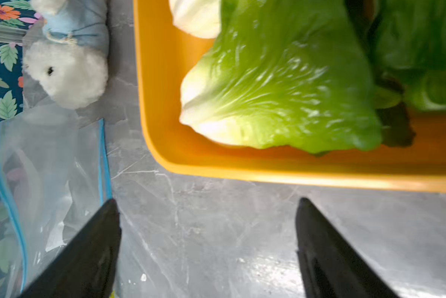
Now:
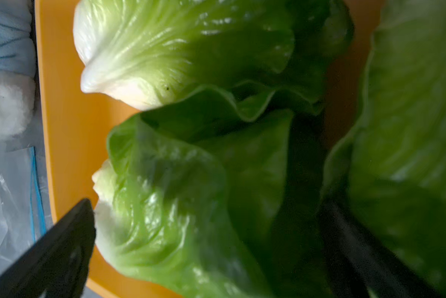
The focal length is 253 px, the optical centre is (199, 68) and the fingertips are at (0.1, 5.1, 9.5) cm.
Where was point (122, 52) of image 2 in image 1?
out of view
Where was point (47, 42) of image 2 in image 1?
out of view
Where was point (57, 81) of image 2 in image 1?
[149, 24]
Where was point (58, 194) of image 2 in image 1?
[148, 116]
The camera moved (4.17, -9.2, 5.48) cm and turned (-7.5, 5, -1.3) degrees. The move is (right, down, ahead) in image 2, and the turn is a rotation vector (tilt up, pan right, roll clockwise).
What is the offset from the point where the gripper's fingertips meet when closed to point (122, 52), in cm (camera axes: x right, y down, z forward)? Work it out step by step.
In image 1: out of view, so can't triangulate
Estimated depth ≈ 11.6 cm
Right of the camera = (x − centre x) × depth / focal length = (122 − 199) × 11.6 / 253 = -3.5 cm
Down from the camera = (y − centre y) × depth / focal length = (52 − 68) × 11.6 / 253 = -0.7 cm
From the fingertips = (right, down, depth) − fingertips = (-3.5, -0.7, 11.6) − (0.1, 5.1, 9.5) = (-3.6, -5.8, 2.1) cm
Is that point where the fingertips would close? no
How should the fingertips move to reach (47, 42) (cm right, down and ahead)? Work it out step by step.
In image 1: out of view, so can't triangulate
Estimated depth ≈ 21.8 cm
Right of the camera ≈ -13.2 cm
Down from the camera ≈ -2.1 cm
From the fingertips = (right, down, depth) − fingertips = (-13.2, -2.1, 21.8) − (0.1, 5.1, 9.5) = (-13.3, -7.2, 12.3) cm
Is that point where the fingertips would close? no
